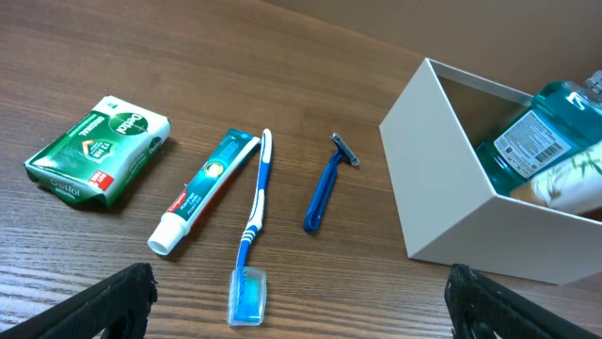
what's the forward distance to the bottle at pixel [557, 128] from the fingertips along the gripper's pointing direction
In cm, please. 23.6
how far do the fingers have to go forward to get to the blue razor at pixel [343, 154]
In cm, please. 23.4
Should the end effector go left or right so it's aligned with the blue razor at pixel [343, 154]? right
